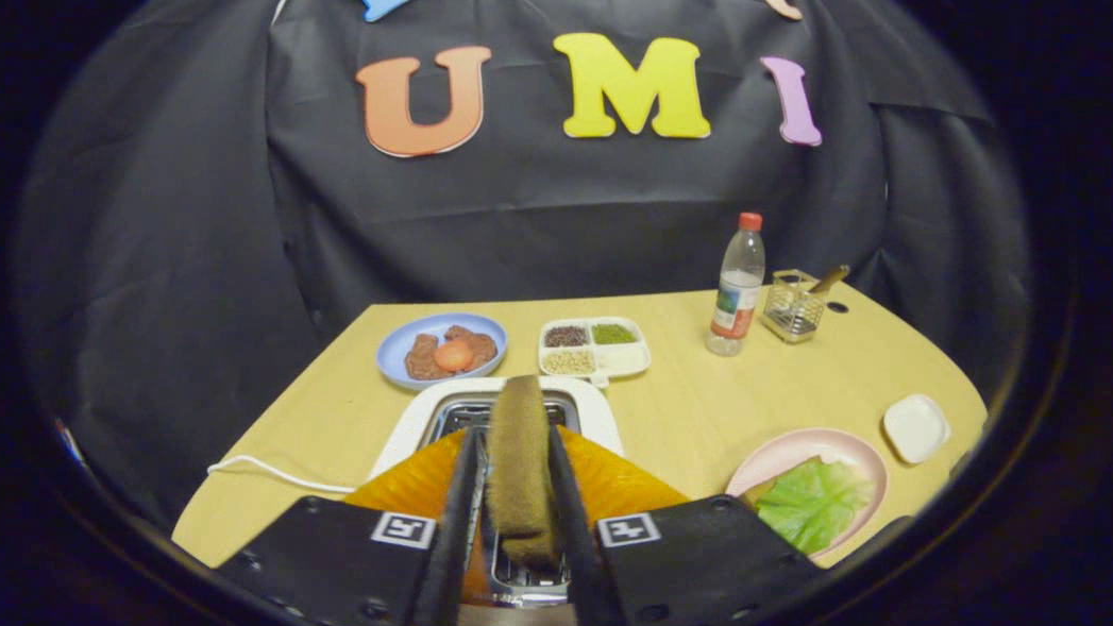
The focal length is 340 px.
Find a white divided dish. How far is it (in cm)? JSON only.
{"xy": [617, 360], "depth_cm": 45.4}
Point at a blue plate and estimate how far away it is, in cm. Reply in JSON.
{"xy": [390, 358], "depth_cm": 49.6}
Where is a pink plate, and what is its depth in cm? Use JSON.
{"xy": [773, 459], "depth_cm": 21.5}
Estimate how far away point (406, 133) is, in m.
0.694
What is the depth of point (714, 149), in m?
0.692
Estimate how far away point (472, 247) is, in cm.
77.7
